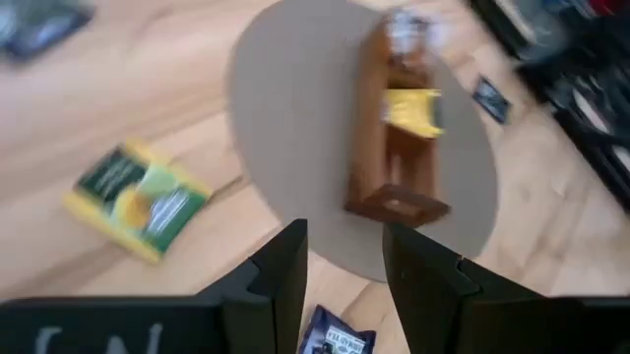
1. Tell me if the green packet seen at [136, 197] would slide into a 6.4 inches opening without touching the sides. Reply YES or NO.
YES
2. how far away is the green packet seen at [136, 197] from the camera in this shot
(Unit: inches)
9.1 inches
